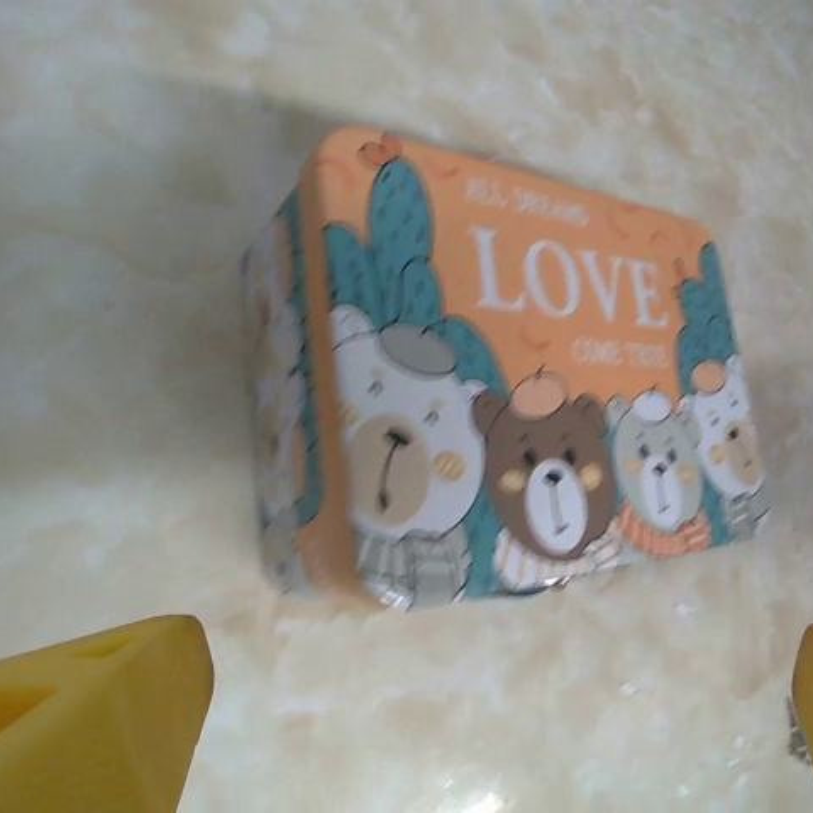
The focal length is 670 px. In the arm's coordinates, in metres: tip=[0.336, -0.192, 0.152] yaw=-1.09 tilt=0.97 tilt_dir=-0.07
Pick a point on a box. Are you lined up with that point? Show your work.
Box: pixel (508, 373)
Where the gripper would land, going straight down: (218, 643)
Gap right in the picture ≈ 0.050 m
Gap up in the picture ≈ 0.076 m
Picture right, in the arm's axes = (cos(yaw), sin(yaw)) = (cos(-1.09), sin(-1.09)) = (0.462, -0.887)
Picture up, in the arm's axes = (-sin(yaw), cos(yaw)) = (0.887, 0.462)
Move = gap right × picture right + gap up × picture up = 0.050 × (0.462, -0.887) + 0.076 × (0.887, 0.462) = (0.091, -0.009) m
Target = tip + move = (0.336, -0.192) + (0.091, -0.009) = (0.427, -0.201) m
Distance to move = √(0.091² + (-0.009)²) = 0.091 m
Lined up (within 0.02 m)? 0.091 ≥ 0.02, so no
